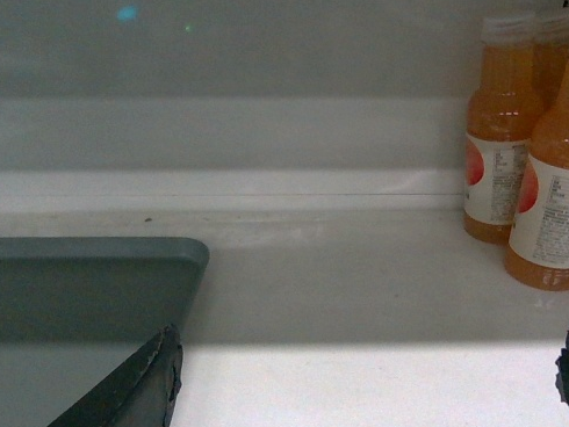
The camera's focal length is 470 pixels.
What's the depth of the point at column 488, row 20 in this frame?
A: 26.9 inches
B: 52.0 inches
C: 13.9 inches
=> C
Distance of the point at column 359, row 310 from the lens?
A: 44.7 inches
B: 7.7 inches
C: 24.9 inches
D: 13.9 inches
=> D
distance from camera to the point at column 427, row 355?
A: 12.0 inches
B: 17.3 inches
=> A
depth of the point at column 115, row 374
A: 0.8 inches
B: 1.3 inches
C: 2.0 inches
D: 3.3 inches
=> D
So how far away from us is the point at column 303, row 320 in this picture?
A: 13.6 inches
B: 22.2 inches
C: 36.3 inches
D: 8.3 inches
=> A
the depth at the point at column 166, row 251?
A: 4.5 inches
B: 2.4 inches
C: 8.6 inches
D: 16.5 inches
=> D
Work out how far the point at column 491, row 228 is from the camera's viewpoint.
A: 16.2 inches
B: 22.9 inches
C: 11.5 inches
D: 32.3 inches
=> A
